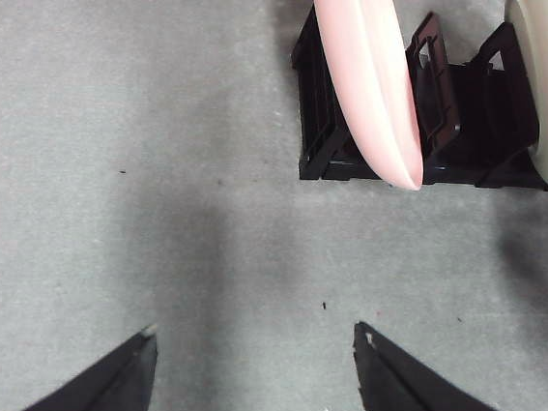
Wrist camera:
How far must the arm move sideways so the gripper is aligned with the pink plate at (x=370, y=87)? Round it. 6 centimeters right
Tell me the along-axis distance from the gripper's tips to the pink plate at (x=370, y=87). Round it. 14 centimeters
